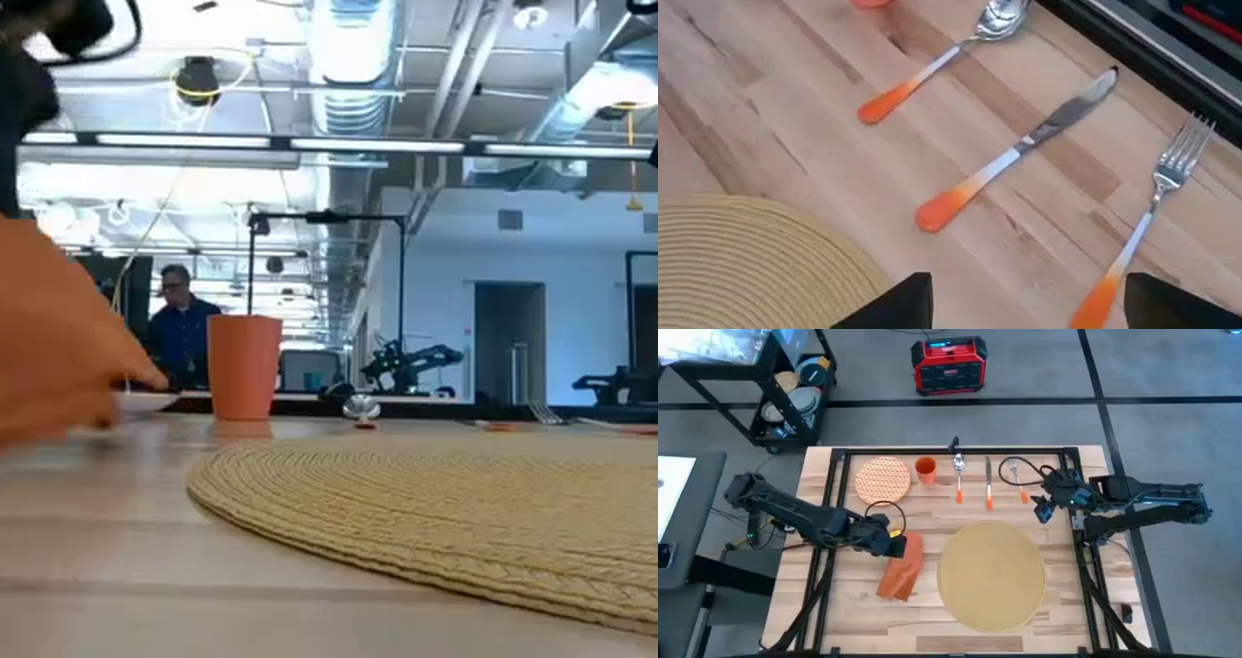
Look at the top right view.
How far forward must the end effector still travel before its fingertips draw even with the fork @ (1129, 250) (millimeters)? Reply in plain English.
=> The fork @ (1129, 250) lies ahead of the gripper tips, along the gripper axis, by 210 mm.
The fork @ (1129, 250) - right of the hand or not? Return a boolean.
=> True
